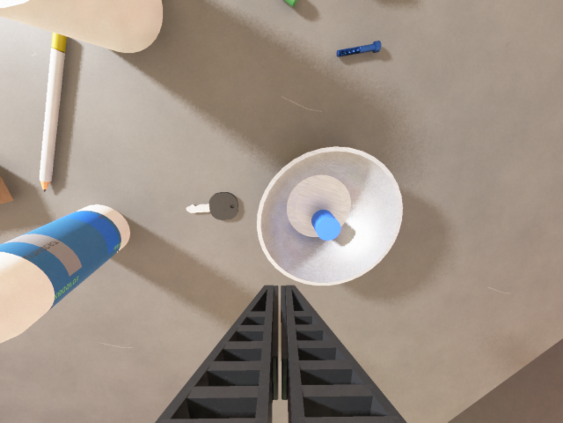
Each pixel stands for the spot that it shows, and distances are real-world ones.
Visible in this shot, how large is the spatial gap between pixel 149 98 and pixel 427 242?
0.30 metres

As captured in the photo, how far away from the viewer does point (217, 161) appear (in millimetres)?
209

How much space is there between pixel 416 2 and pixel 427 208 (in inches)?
6.94

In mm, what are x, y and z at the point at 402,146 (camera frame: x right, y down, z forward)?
(113, -60, 218)

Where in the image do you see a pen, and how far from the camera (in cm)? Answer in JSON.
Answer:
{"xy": [52, 107], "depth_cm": 17.9}

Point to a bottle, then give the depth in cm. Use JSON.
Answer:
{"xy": [54, 263], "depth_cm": 14.4}

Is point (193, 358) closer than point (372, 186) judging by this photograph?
No

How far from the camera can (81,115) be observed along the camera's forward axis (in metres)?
0.19

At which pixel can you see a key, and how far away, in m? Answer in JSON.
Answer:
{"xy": [218, 206], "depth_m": 0.219}

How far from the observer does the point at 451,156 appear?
0.23 m

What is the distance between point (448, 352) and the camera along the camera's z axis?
1.031ft

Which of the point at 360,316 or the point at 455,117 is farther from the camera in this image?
the point at 360,316

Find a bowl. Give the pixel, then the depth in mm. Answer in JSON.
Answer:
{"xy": [339, 194], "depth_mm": 224}

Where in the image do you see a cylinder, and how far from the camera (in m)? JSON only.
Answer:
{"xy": [325, 225], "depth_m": 0.208}

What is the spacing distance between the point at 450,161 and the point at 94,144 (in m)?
0.32

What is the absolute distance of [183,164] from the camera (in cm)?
20.7

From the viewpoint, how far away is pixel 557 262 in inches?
11.00

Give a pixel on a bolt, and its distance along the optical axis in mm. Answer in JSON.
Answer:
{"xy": [360, 49], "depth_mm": 184}

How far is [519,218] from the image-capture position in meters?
0.26

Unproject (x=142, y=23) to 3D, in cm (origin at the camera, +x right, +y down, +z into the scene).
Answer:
(-8.8, -11.9, 14.7)

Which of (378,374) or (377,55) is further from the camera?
(378,374)

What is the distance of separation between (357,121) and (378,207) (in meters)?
0.08

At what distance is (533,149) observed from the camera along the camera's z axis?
0.23 metres
